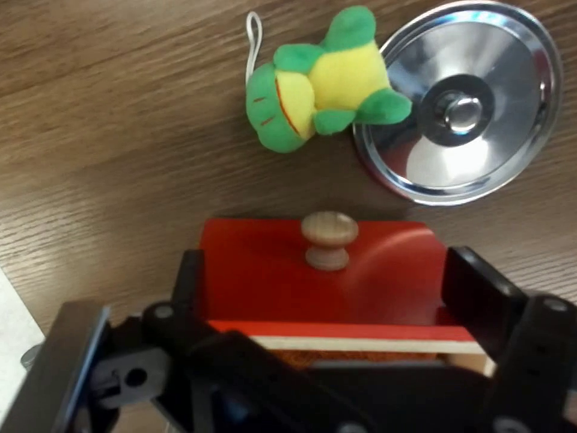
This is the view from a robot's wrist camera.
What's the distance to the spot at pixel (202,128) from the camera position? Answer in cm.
Maybe 22.1cm.
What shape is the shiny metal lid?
Round, like a disc
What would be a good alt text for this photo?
A plush toy, a metal lid and a red object with a wooden knob sit on a wooden surface in front of a black gripper.
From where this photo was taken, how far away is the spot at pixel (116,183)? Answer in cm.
Close to 23.1cm.
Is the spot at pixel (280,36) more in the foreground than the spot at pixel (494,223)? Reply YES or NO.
YES
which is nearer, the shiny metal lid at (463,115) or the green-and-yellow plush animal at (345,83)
It looks like the green-and-yellow plush animal is nearer.
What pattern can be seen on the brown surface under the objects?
It has a streaky wood grain pattern.
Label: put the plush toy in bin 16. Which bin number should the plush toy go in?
The plush toy should go in bin 16.
